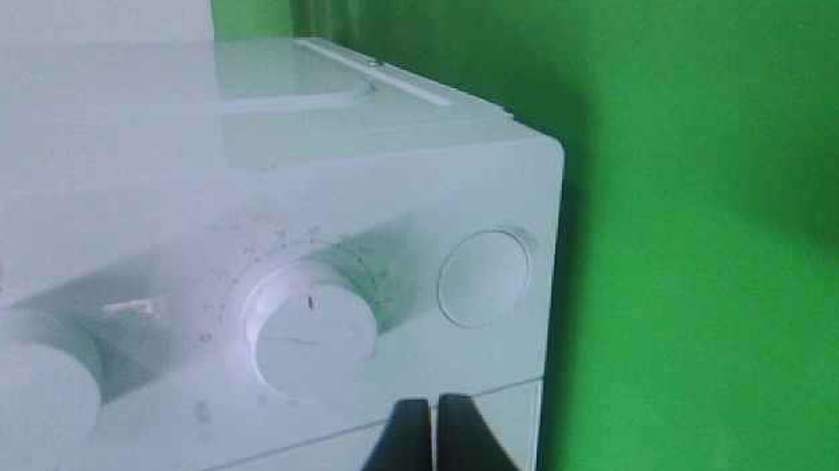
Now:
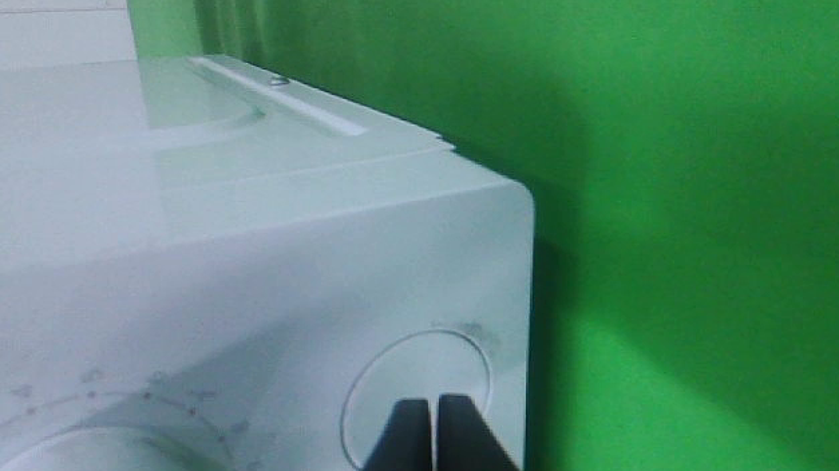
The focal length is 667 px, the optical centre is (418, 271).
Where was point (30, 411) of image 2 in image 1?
[283, 245]
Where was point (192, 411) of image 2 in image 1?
[359, 259]
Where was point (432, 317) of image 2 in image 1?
[496, 220]
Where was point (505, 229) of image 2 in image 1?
[544, 169]
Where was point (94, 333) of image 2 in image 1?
[318, 206]
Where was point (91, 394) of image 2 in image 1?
[312, 240]
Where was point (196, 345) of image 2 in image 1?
[366, 220]
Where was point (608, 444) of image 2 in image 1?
[600, 313]
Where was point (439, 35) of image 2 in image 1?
[504, 39]
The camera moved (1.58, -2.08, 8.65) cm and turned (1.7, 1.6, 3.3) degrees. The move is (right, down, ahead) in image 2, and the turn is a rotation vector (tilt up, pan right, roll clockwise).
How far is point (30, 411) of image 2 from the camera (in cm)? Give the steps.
Match in image 1: (283, 245)
Lens distortion: small
With the camera's turn undone = (283, 245) rotated by (-1.7, -1.6, -3.3) degrees = (263, 273)
Parallax in x = 263 - 30 = 233 px
Pixels from centre = 263 - 418 = -155 px
Depth = (focal length · move right - pixels from centre · move ahead) / parallax = (667 · 1.58 - (-155) · 8.65) / 233 = (1053.86 - (-1340.75)) / 233 = 2394.61 / 233 = 10.3 cm
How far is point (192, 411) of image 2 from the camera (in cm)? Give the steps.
Match in image 1: (359, 259)
Lens distortion: small
With the camera's turn undone = (359, 259) rotated by (-1.7, -1.6, -3.3) degrees = (340, 283)
Parallax in x = 340 - 192 = 148 px
Pixels from centre = 340 - 418 = -78 px
Depth = (focal length · move right - pixels from centre · move ahead) / parallax = (667 · 1.58 - (-78) · 8.65) / 148 = (1053.86 - (-674.7)) / 148 = 1728.56 / 148 = 11.7 cm
